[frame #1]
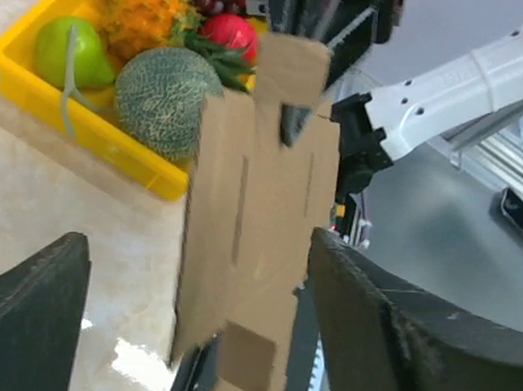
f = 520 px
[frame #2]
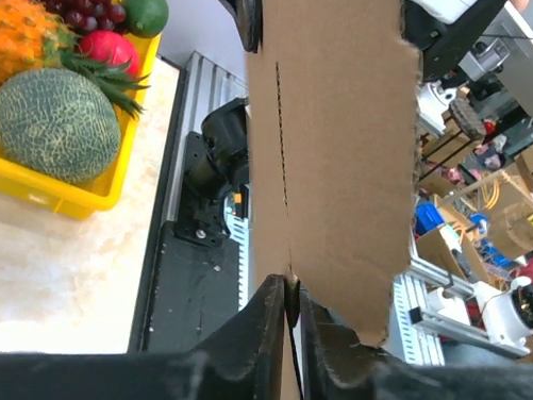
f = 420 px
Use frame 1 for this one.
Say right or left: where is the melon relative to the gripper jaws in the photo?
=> left
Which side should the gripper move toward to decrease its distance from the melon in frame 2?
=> left
